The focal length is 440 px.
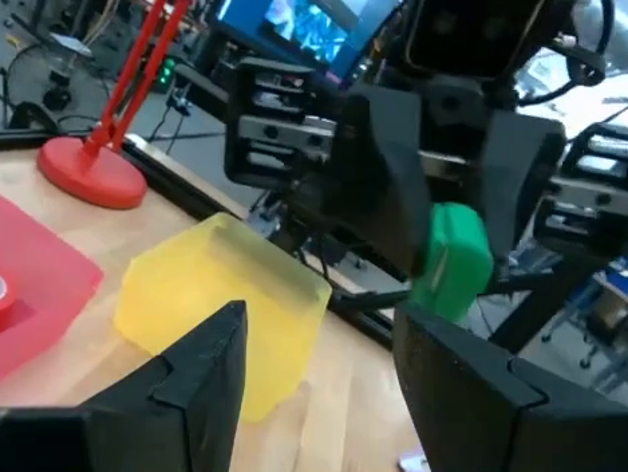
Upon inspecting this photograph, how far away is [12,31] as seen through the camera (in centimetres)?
373.0

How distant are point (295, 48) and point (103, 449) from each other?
127.2cm

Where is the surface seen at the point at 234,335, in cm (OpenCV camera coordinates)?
(-1.6, 2.0, 8.5)

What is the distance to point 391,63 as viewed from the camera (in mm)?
202

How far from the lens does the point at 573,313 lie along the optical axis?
17.079 ft

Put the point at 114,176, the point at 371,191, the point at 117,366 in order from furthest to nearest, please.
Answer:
the point at 114,176, the point at 117,366, the point at 371,191

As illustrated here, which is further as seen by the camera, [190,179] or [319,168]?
[190,179]

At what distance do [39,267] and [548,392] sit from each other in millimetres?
385

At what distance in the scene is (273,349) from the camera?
1.672 feet

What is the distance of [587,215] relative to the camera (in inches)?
7.95

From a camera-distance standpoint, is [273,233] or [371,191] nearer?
[371,191]

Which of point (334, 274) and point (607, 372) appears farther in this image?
point (607, 372)

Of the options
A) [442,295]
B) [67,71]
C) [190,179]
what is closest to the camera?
[442,295]

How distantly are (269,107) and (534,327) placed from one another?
60.8cm

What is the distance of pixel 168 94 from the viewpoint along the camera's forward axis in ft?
3.63

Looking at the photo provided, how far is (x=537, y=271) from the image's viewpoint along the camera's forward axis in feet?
2.13

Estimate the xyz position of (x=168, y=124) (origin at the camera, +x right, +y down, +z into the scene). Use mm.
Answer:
(-405, -310, 1171)

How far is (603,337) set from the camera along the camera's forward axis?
496.0cm

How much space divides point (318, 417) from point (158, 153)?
58.4 centimetres

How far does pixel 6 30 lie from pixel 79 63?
199.4cm

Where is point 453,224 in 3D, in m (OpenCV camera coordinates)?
(0.038, -0.003, 0.123)

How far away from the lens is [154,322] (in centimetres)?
37.7

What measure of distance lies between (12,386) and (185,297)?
22.1cm
